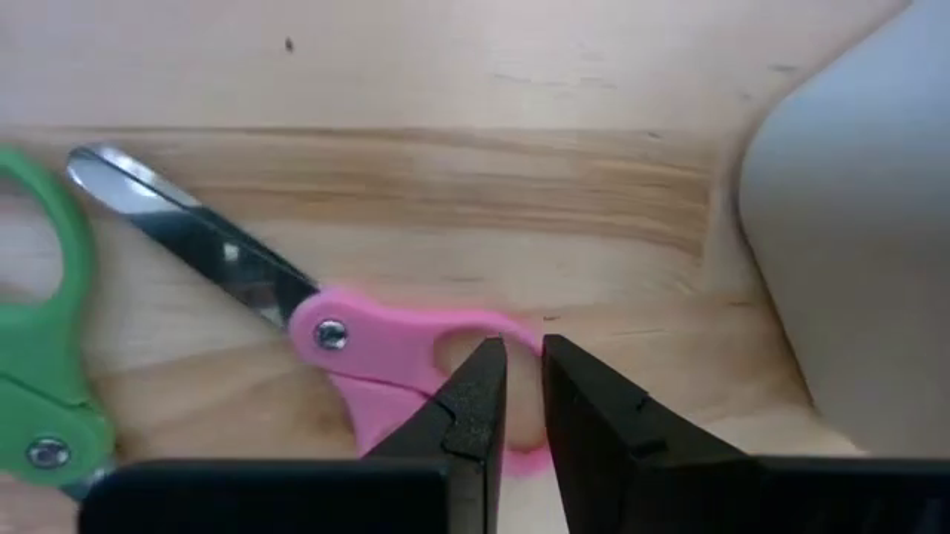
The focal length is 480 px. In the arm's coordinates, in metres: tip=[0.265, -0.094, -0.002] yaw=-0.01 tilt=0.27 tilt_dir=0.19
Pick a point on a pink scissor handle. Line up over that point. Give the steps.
Pink scissor handle: pixel (389, 340)
Where the gripper would land: (515, 343)
Error right in the picture ≈ -0.029 m
Error up in the picture ≈ 0.006 m
Picture right, in the arm's axes = (cos(yaw), sin(yaw)) = (cos(-0.01), sin(-0.01)) = (1.000, -0.010)
Picture up, in the arm's axes = (-sin(yaw), cos(yaw)) = (0.010, 1.000)
Move = error right * picture right + error up * picture up = -0.029 * (1.000, -0.010) + 0.006 * (0.010, 1.000) = (-0.029, 0.006) m
New position = tip + move = (0.265, -0.094) + (-0.029, 0.006) = (0.236, -0.088) m
Distance to move = sqrt((-0.029)^2 + 0.006^2) = 0.030 m
Lined up already (within 0.02 m)? 0.030 >= 0.02, so no
